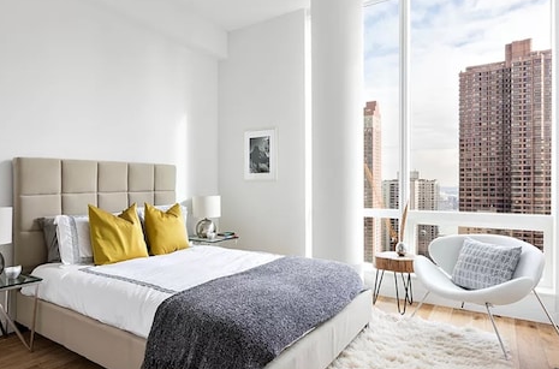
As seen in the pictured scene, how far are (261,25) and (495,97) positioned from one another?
262 cm

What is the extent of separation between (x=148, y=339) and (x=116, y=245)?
1162mm

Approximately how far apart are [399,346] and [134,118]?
312cm

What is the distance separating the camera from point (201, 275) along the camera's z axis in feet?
7.92

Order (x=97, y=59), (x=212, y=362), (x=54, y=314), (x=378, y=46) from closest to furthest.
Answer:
(x=212, y=362) → (x=54, y=314) → (x=97, y=59) → (x=378, y=46)

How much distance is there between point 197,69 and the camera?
4661 millimetres

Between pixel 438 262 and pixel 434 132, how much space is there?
1.33 meters

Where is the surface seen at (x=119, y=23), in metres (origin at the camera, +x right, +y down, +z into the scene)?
(-1.57, -1.57, 3.66)

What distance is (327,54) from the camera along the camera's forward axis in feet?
12.5

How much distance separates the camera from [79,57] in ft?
10.8

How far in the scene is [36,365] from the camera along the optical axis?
2287 millimetres

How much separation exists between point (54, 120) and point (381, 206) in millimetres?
3279

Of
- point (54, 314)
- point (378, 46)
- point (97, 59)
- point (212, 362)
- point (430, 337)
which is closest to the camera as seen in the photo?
point (212, 362)

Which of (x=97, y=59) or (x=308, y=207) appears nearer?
(x=97, y=59)

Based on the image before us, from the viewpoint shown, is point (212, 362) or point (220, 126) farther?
point (220, 126)

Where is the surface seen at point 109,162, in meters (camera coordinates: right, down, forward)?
(-1.59, -0.20, 3.48)

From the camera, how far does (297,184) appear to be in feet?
14.6

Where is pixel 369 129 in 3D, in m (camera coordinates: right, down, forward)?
(0.96, -0.60, 4.32)

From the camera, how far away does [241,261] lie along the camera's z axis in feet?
9.54

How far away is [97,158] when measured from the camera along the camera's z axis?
3449 millimetres

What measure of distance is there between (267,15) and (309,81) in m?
0.92

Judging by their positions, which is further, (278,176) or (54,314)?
(278,176)

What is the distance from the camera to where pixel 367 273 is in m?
4.15
